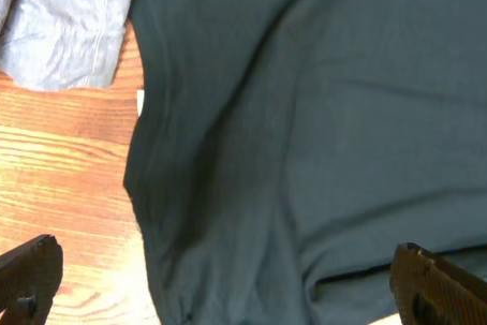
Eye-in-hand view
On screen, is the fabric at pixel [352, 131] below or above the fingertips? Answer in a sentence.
In the camera image, the fabric at pixel [352, 131] is above the fingertips.
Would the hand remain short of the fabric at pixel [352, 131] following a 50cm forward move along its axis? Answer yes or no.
no
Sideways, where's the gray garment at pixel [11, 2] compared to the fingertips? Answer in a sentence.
To line the gripper up with the gray garment at pixel [11, 2], it needs to move 14.9cm left.
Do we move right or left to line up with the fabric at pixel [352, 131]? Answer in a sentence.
To grasp the fabric at pixel [352, 131], the jaws have to slide right.
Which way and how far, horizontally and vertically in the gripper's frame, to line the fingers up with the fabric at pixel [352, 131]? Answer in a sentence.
The in-plane displacement from the gripper axis to the fabric at pixel [352, 131] amounts to 11.8cm right and 7.2cm down.
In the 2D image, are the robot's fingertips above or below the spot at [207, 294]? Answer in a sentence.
The robot's fingertips appear above the spot at [207, 294] in the 2D image.
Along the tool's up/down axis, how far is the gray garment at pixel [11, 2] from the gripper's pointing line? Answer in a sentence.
Seen from the wrist camera, the gray garment at pixel [11, 2] sits off the gripper axis vertically, at 4.8cm up.
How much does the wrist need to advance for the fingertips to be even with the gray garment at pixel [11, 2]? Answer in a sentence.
Projected onto the approach axis, the distance from the fingertips to the gray garment at pixel [11, 2] comes to 18.1cm.
